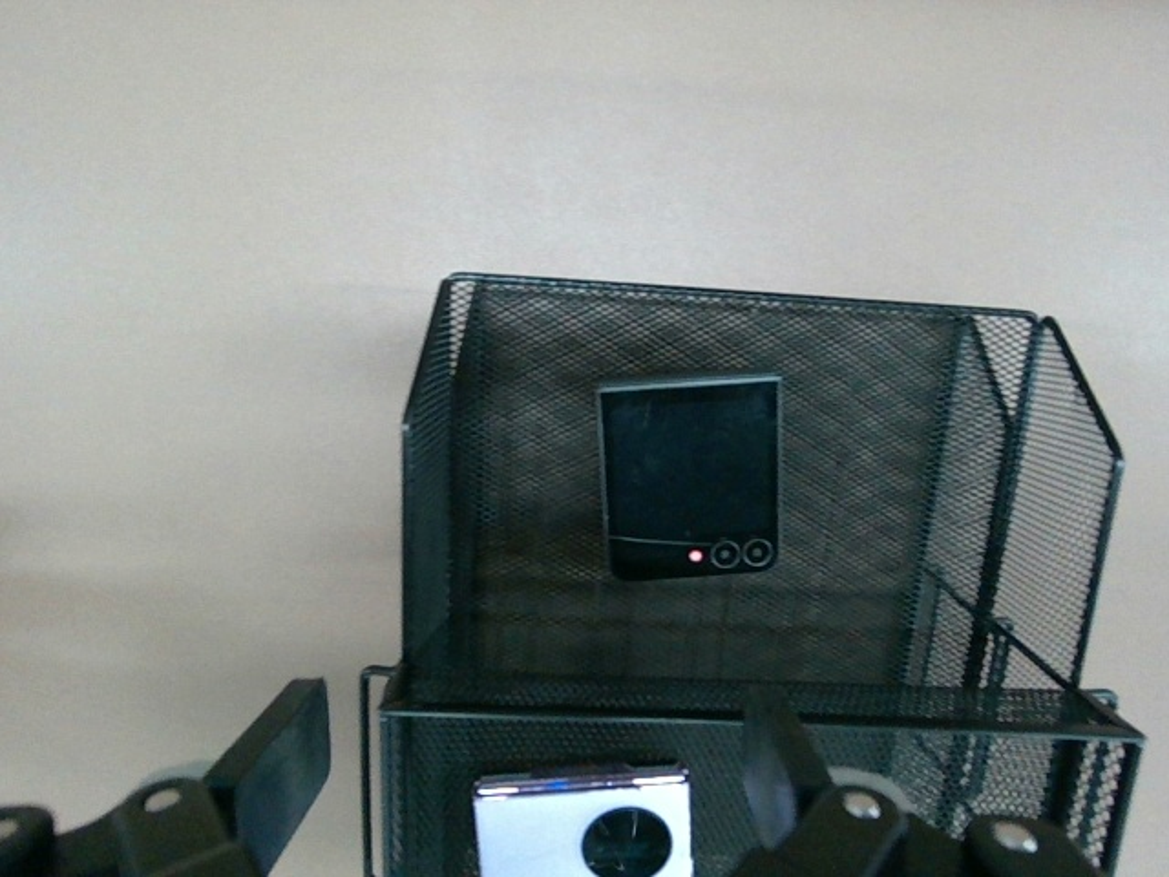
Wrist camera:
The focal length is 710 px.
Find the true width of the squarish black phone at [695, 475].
0.069 metres
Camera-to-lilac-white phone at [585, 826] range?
0.242 metres
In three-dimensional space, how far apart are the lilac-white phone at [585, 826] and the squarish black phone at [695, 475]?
0.133 metres
